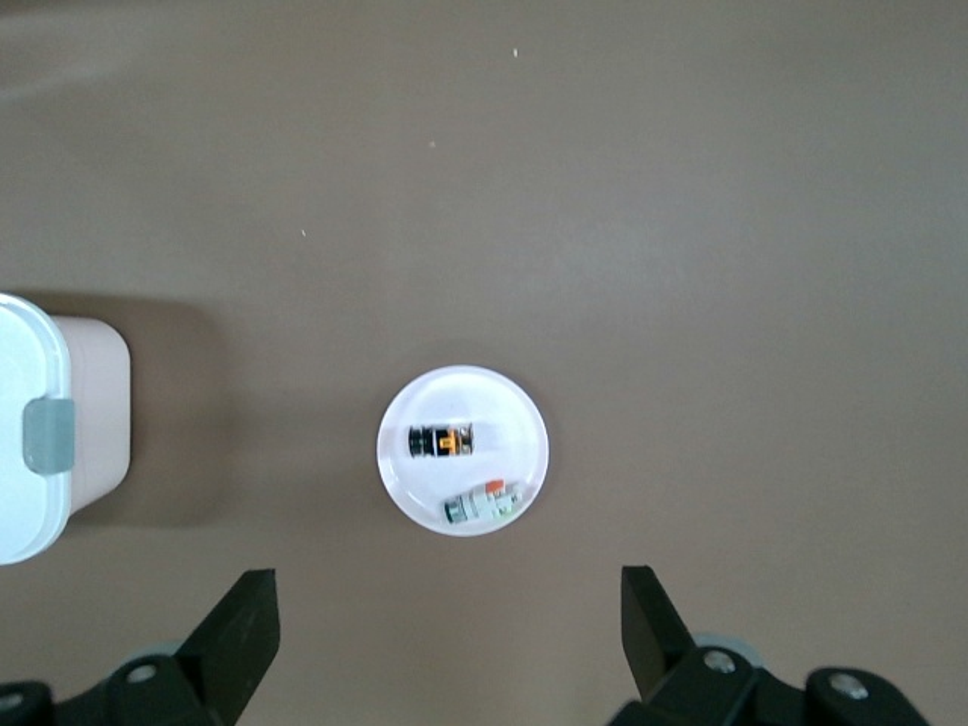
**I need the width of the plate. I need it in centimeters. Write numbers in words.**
eighteen centimetres

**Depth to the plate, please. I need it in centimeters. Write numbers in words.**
sixty-five centimetres

